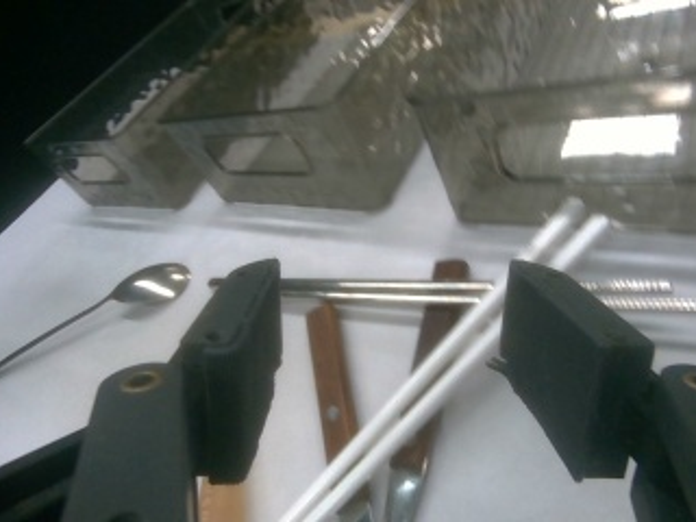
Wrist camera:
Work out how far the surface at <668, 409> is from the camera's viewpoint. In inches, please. 2.5 in
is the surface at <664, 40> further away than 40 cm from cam no
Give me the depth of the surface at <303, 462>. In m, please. 0.197 m
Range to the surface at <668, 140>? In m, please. 0.163 m
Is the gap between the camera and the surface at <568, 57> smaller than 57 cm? yes
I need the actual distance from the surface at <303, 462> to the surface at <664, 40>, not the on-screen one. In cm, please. 31.3 cm
